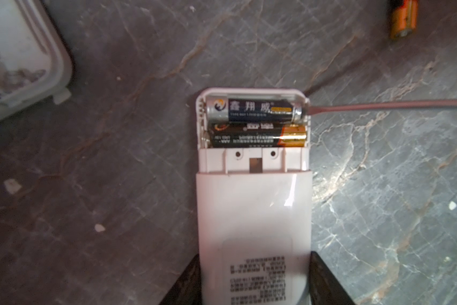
fingertips to the black-and-gold battery @ <404, 28>, forward component along the tool axis only in centimeters?
=> 4.1 cm.
For alignment with the black-and-gold battery @ <404, 28>, how much vertical motion in the tool frame does the gripper need in centimeters?
=> 10.1 cm up.
how much do we shift the wrist sideways to center the fingers on the black-and-gold battery @ <404, 28>
Give it in centimeters.
=> 7.3 cm to the right.
